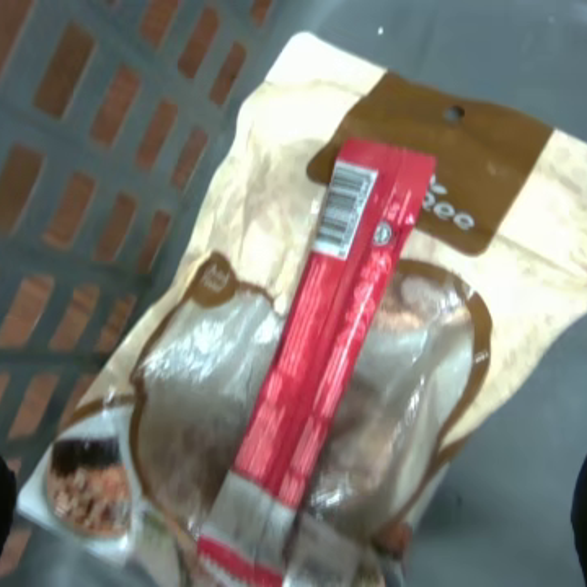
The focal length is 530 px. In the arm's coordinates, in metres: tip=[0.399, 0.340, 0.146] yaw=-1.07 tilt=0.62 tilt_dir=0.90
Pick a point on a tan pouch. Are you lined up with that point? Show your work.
Tan pouch: at (203, 375)
Going straight down, the gripper lands at: (351, 423)
Error right in the image ≈ -0.059 m
Error up in the image ≈ 0.014 m
Image right, in the arm's axes = (cos(yaw), sin(yaw)) = (cos(-1.07), sin(-1.07)) = (0.480, -0.877)
Image up, in the arm's axes = (-sin(yaw), cos(yaw)) = (0.877, 0.480)
Move = error right × image right + error up × image up = -0.059 × (0.480, -0.877) + 0.014 × (0.877, 0.480) = (-0.016, 0.058) m
New position = tip + move = (0.399, 0.340) + (-0.016, 0.058) = (0.383, 0.398) m
Length of the move = √((-0.016)² + 0.058²) = 0.060 m
Lined up (within 0.02 m)? 0.060 ≥ 0.02, so no
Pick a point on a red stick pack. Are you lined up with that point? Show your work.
Red stick pack: at (323, 359)
Going straight down, the gripper lands at: (351, 423)
Error right in the image ≈ -0.009 m
Error up in the image ≈ 0.022 m
Image right, in the arm's axes = (cos(yaw), sin(yaw)) = (cos(-1.07), sin(-1.07)) = (0.480, -0.877)
Image up, in the arm's axes = (-sin(yaw), cos(yaw)) = (0.877, 0.480)
Move = error right × image right + error up × image up = -0.009 × (0.480, -0.877) + 0.022 × (0.877, 0.480) = (0.015, 0.018) m
New position = tip + move = (0.399, 0.340) + (0.015, 0.018) = (0.414, 0.358) m
Length of the move = √(0.015² + 0.018²) = 0.023 m
Lined up (within 0.02 m)? 0.023 ≥ 0.02, so no
